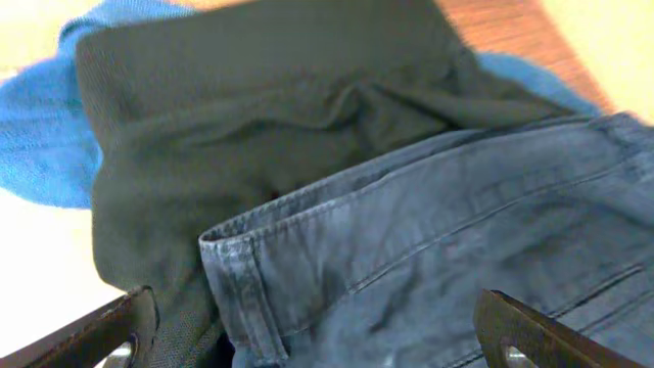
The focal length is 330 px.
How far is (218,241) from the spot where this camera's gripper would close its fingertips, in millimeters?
52

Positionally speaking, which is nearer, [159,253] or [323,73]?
[159,253]

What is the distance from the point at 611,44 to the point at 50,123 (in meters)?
0.368

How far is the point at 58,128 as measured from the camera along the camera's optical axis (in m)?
0.145

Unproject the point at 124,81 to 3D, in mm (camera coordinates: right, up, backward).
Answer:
(-86, 44, -142)

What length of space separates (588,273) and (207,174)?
191mm

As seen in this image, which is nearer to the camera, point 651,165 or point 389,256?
point 389,256

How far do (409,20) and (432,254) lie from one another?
120mm

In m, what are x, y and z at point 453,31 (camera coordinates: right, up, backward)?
(0.069, 0.080, -0.175)

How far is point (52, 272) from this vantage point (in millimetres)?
148

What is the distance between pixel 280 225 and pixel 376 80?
86 millimetres

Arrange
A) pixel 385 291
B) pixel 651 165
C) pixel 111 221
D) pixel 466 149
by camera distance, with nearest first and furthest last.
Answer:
pixel 111 221, pixel 385 291, pixel 466 149, pixel 651 165

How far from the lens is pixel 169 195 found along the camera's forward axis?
0.431 ft

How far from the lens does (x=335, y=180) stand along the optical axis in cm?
14.9

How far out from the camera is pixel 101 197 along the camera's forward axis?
12.5 centimetres

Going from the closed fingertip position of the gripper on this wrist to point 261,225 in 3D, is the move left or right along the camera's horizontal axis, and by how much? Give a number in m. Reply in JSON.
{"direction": "left", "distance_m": 0.025}

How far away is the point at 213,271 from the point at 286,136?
0.219 feet

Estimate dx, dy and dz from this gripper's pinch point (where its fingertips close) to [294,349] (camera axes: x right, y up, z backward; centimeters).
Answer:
(-1.2, -3.3, -4.0)

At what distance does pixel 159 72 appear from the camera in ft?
0.481

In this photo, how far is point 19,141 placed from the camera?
14.1 cm

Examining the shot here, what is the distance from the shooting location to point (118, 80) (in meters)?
0.142

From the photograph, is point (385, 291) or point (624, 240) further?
point (624, 240)

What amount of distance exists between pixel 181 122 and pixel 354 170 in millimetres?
78

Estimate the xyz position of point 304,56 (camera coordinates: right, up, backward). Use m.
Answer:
(-0.010, 0.062, -0.162)

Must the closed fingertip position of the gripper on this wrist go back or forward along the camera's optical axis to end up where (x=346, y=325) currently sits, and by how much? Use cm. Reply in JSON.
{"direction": "forward", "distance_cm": 4.5}

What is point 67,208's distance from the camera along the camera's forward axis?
145mm

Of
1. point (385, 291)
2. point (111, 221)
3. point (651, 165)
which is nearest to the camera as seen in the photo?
point (111, 221)
